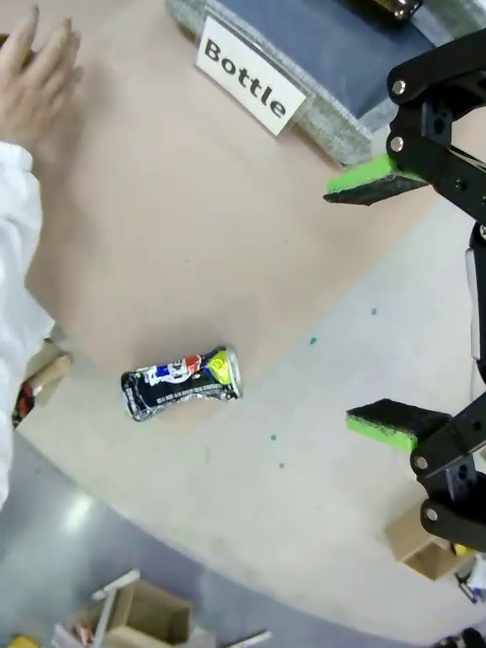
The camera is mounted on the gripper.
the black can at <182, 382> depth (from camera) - 32.7 centimeters
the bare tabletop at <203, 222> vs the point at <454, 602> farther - The point at <454, 602>
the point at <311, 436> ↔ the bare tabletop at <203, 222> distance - 122.5 centimeters
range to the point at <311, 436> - 139.3 centimeters
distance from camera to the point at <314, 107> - 25.1 centimeters
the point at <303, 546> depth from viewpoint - 156.7 centimeters
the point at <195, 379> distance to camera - 32.5 centimeters
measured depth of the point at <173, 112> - 30.7 centimeters
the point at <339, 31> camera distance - 27.9 centimeters
